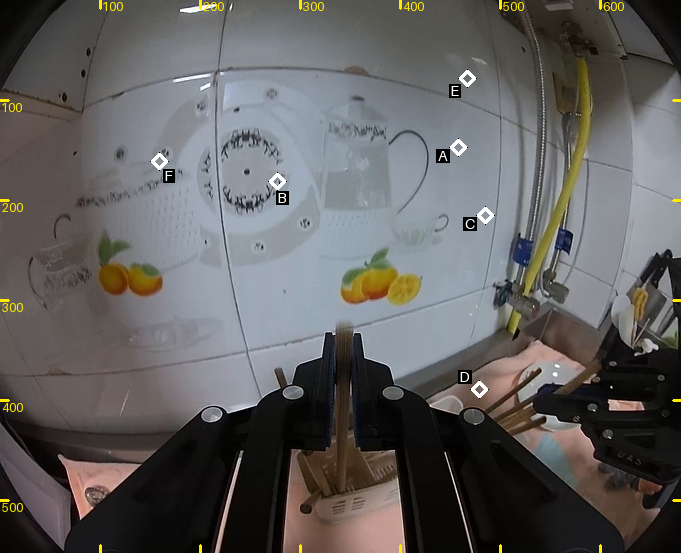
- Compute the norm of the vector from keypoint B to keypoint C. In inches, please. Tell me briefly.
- Around 10.3 inches, point to point.
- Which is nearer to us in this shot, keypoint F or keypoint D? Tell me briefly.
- That would be keypoint F.
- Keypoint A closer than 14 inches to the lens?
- Yes
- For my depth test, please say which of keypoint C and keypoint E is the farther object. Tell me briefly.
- My answer is keypoint C.
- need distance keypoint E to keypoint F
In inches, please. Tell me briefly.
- ~12.8 inches
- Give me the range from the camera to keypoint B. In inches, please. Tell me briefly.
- 7.5 inches or so.
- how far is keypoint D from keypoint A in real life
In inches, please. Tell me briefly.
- I get 16.1 inches.
